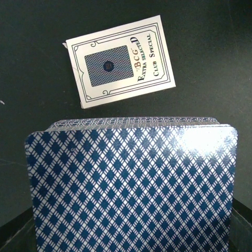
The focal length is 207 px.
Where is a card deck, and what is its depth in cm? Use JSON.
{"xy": [133, 189], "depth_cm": 7.4}
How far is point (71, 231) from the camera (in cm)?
7.6
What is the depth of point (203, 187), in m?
0.076
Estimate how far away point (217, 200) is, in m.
0.077
